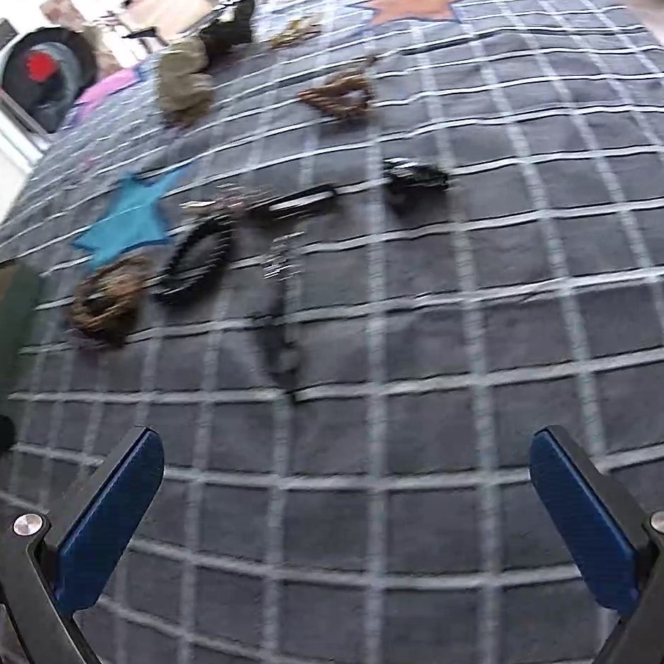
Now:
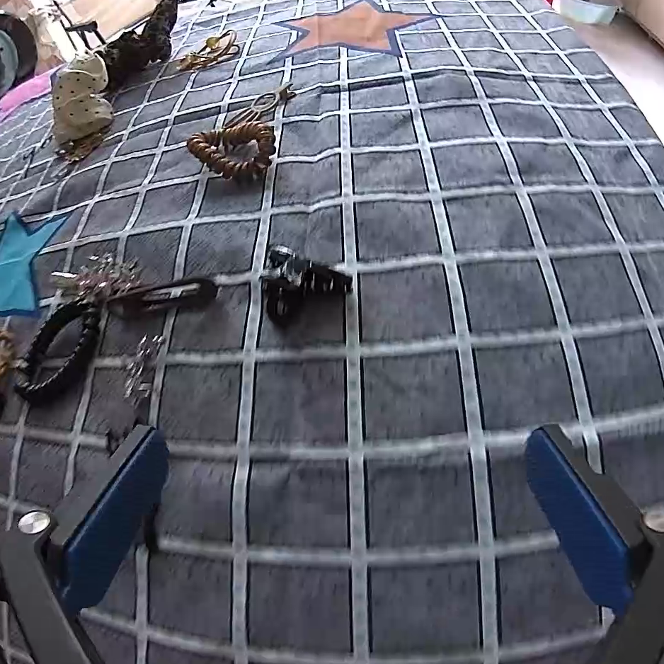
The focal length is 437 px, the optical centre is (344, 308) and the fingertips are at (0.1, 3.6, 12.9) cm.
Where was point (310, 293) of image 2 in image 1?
[423, 188]
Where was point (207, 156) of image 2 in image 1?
[318, 104]
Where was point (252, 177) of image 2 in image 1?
[353, 119]
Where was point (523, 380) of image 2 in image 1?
[595, 237]
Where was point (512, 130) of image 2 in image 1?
[563, 71]
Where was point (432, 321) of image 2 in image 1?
[519, 201]
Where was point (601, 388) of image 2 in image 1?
[657, 244]
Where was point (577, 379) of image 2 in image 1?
[635, 238]
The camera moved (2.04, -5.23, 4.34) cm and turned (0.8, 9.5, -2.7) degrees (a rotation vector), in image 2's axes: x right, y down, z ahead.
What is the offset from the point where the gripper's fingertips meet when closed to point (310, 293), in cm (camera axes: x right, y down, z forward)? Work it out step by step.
Same point in image 1: (423, 188)
Lens distortion: small
Corrected for the turn = (423, 188) rotated by (-0.8, -9.5, 2.7) degrees = (355, 199)
Parallax in y = 199 − 293 = -94 px
Pixels from centre = 199 − 308 = -109 px
Depth = (focal length × move down − pixels from centre × move ahead) ÷ parallax = (437 × (-5.23) − (-109) × 4.34) ÷ (-94) = (-2285.51 − (-473.06)) ÷ (-94) = -1812.45 ÷ (-94) = 19.3 cm
Right of the camera = (x − centre x) × depth ÷ focal length = (310 − 344) × 19.3 ÷ 437 = -1.5 cm
Down from the camera = (y − centre y) × depth ÷ focal length = (293 − 308) × 19.3 ÷ 437 = -0.7 cm
From the fingertips = (right, down, depth) − fingertips = (-1.5, -0.7, 19.3) − (0.1, 3.6, 12.9) = (-1.6, -4.3, 6.4) cm
Between the fingers? no
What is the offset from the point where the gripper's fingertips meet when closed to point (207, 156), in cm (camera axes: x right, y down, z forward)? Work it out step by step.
Same point in image 1: (318, 104)
Lens distortion: too large to triangulate
Depth by eye ≈ 23.0 cm
Right of the camera ≈ -7.8 cm
Down from the camera ≈ -8.7 cm
From the fingertips = (right, down, depth) − fingertips = (-7.8, -8.7, 23.0) − (0.1, 3.6, 12.9) = (-7.9, -12.3, 10.1) cm
Between the fingers? no
